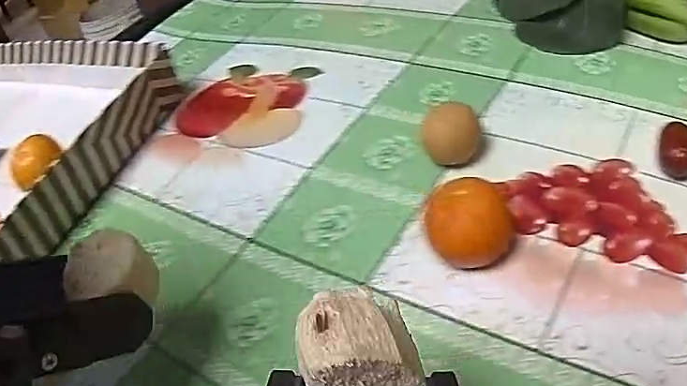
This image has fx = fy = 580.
Input: Which way should a wrist camera swing, left or right, to re-center its view from the beige chunk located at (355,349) to the small orange located at (470,227)?
Output: right
Input: If the photo were mistakenly rotated 180 degrees and then flipped left-to-right, which side of centre would the small orange located at (470,227) be on, right or left?
Output: right
Input: If a loop walks image rows from top to bottom, which of the beige chunk or the small orange located at (470,227) does it hit last?
Output: the beige chunk
Input: Would it be a mistake to say the small orange located at (470,227) is farther from the camera than the beige chunk?
Output: no
